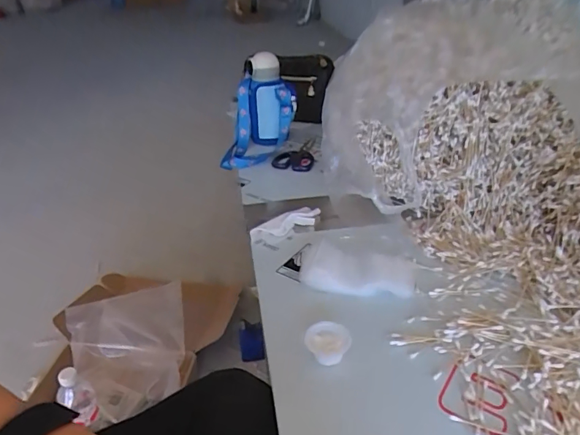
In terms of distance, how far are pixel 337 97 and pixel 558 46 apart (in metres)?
0.369

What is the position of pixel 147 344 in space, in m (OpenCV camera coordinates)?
(-0.333, 0.296, 1.041)

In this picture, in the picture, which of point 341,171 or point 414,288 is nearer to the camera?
point 414,288

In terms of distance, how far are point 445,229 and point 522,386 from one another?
0.987 ft

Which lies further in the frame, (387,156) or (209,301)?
(209,301)

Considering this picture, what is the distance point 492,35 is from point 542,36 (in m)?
0.074

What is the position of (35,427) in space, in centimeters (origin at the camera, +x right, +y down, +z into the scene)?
(-14.7, 12.1, 25.7)

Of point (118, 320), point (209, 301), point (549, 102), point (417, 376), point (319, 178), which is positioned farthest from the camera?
point (209, 301)

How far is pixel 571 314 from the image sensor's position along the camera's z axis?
569mm

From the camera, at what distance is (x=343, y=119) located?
2.773ft

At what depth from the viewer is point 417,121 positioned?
0.731 meters

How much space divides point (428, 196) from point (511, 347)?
0.300m

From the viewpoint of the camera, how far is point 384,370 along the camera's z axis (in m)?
0.521

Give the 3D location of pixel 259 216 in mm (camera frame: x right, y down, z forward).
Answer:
(-59, -2, 845)

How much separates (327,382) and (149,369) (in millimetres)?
666

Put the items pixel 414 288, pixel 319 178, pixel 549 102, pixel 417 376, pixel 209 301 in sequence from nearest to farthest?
pixel 417 376
pixel 414 288
pixel 549 102
pixel 319 178
pixel 209 301

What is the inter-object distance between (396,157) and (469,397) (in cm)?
39.7

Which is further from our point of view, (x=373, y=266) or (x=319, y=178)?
(x=319, y=178)

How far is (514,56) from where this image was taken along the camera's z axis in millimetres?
705

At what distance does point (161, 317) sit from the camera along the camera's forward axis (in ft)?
3.504

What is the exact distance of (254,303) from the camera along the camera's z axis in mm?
1186

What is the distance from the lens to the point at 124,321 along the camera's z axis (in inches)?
41.63

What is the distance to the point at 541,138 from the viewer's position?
0.725m
